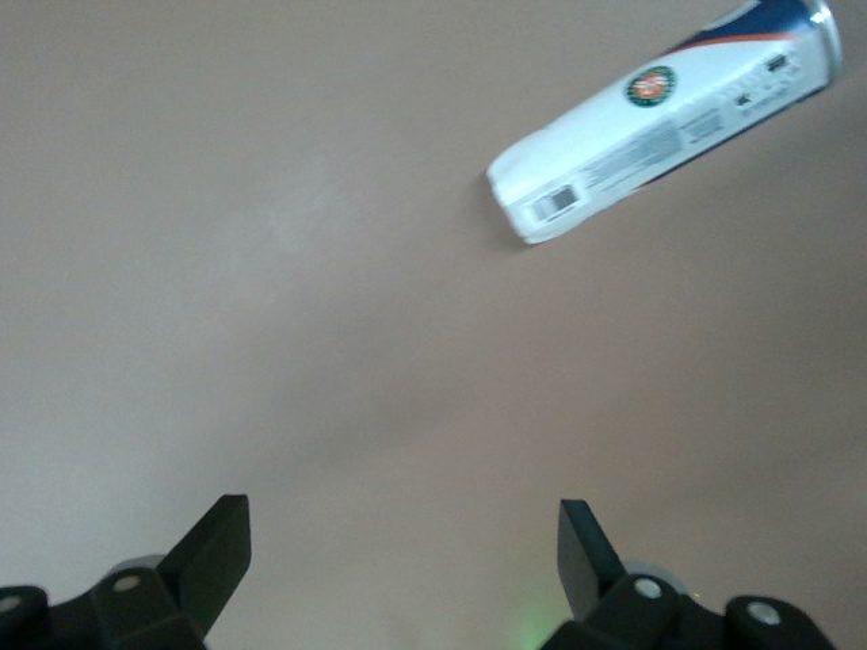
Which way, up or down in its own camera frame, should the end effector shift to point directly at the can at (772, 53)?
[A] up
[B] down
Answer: A
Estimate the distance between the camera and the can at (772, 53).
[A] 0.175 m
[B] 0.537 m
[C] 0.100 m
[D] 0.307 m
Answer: D
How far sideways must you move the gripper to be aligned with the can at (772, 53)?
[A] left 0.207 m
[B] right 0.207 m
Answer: B
